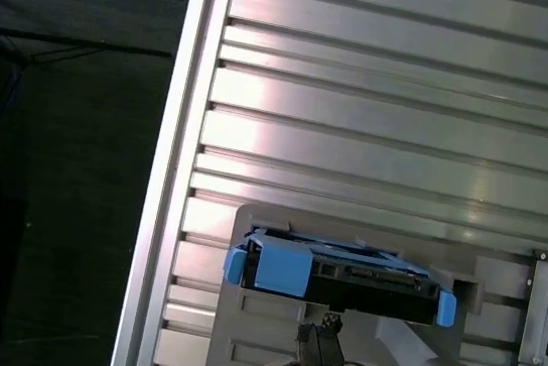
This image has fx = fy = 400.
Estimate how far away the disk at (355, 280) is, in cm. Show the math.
True size ≈ 11.3 cm
Endpoints: (228, 252), (455, 302)
Size in the image = √((455 − 228)² + (302 − 252)²) = 232 px
Distance from the camera = focal length × true size ÷ size in the image = 400 × 11.3 ÷ 232 = 19.5 cm
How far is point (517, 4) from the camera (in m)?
0.36
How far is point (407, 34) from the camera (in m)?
0.36
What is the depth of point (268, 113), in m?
0.36
